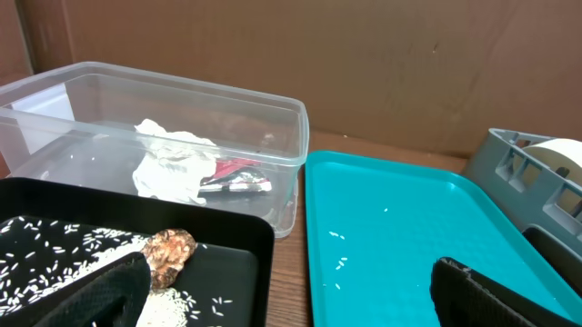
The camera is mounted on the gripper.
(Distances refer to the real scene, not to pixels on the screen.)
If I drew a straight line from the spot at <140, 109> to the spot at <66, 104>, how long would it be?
About 0.090 metres apart.
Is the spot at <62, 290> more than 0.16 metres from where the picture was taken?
No
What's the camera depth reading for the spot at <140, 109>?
Looks like 0.442 metres.
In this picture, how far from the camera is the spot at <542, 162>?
The depth is 0.421 metres.
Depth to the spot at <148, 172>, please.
0.323 metres.
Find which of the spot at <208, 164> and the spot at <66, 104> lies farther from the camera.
The spot at <66, 104> is further.
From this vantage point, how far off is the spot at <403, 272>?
I'd estimate 0.323 metres.
